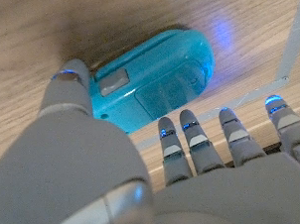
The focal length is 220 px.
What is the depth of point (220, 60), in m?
0.184
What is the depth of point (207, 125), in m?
0.278
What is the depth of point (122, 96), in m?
0.133
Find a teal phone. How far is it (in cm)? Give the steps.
Location: (151, 84)
Edges: (134, 48), (170, 111)
Apparent span = sqrt((170 - 134)^2 + (111 - 48)^2) = 73 px
True span ≈ 4.7 cm
Depth = focal length * true span / apparent span = 220 * 4.7 / 73 = 14.2 cm
